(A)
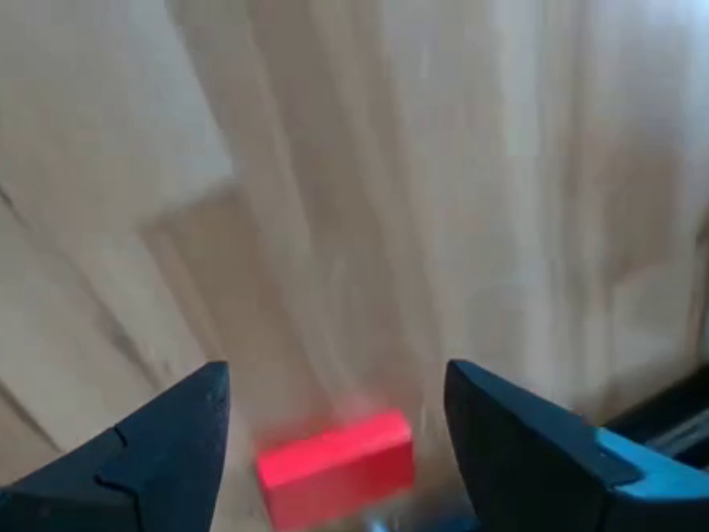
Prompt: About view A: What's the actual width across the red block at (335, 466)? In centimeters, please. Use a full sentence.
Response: The red block at (335, 466) has a width of 3.7cm.

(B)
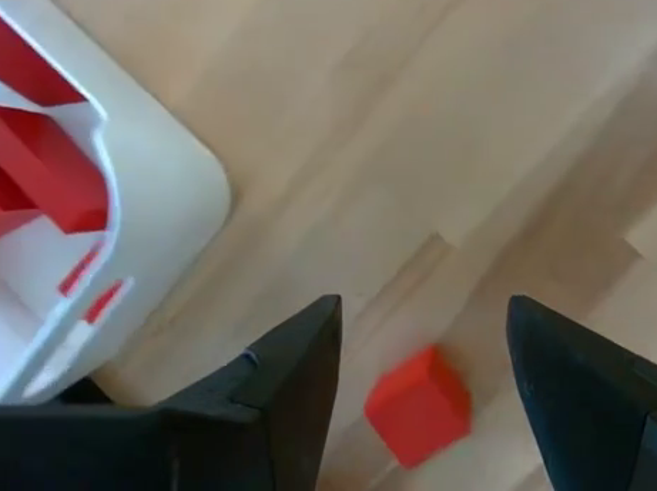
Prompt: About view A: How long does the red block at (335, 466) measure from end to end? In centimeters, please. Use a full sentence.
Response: The true length of the red block at (335, 466), not its pixel size, is 6.1cm.

